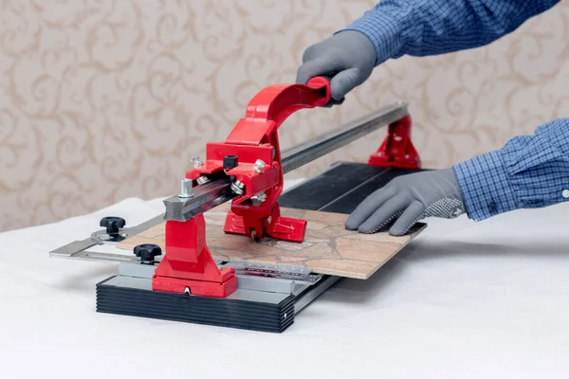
Judging by eye, the black base @ (x=236, y=311) is 1.64 metres from the camera.
Measured from the camera, the ceramic tile is 1.80 metres away.
From where the picture was taken, the manual tile cutter is about 1.84 metres away.
From the lens, the surface at (x=66, y=267) is about 1.88 metres away.
The vector from the ceramic tile @ (x=306, y=253) to the black base @ (x=236, y=311) has a length of 0.19 metres.
Along the camera's viewing axis, the surface at (x=533, y=222) is 2.20 metres out.
The photo places the surface at (x=60, y=322) at a depth of 1.66 metres.
